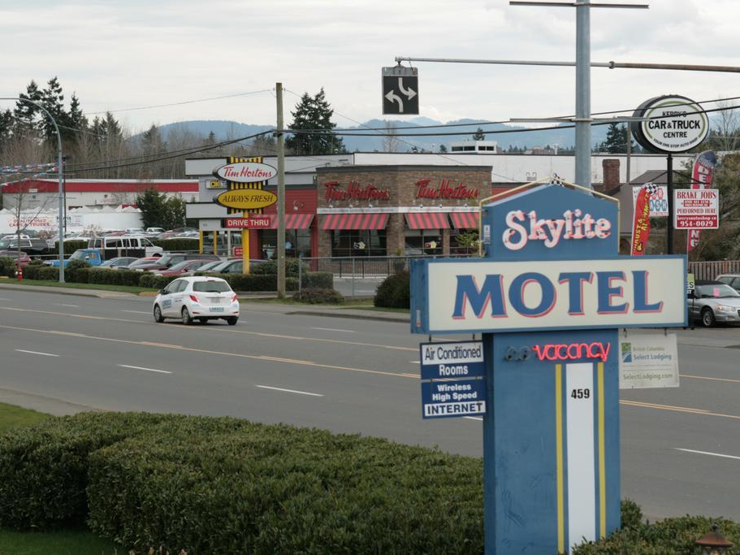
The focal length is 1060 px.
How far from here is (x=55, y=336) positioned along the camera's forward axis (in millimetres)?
29611

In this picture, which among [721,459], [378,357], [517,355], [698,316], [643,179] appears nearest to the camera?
[517,355]

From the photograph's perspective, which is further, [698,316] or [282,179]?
[282,179]

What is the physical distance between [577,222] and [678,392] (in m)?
12.7

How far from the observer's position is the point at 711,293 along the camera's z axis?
33.7 metres

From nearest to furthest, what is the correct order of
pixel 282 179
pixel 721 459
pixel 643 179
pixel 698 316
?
1. pixel 721 459
2. pixel 698 316
3. pixel 282 179
4. pixel 643 179

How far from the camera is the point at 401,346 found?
2634cm

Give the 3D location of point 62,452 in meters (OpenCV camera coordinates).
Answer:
(-2.59, 1.47, 8.95)

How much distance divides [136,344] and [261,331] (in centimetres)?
442

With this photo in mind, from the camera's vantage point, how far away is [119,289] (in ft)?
167

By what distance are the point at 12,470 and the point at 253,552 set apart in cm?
324

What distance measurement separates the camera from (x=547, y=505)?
6211 mm

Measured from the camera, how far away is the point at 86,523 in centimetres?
877

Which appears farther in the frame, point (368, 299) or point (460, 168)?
point (460, 168)

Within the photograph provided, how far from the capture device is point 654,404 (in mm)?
16858

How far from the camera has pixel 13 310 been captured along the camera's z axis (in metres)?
39.2

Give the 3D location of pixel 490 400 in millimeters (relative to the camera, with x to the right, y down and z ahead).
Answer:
(706, 720, 6222)

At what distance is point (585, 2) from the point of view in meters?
14.4

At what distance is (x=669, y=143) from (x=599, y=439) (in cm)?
2375

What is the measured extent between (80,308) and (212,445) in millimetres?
33474

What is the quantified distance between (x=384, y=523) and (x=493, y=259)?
172cm

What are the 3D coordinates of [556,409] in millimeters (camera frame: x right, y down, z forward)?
(1104, 781, 6285)

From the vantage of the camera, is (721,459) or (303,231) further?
(303,231)
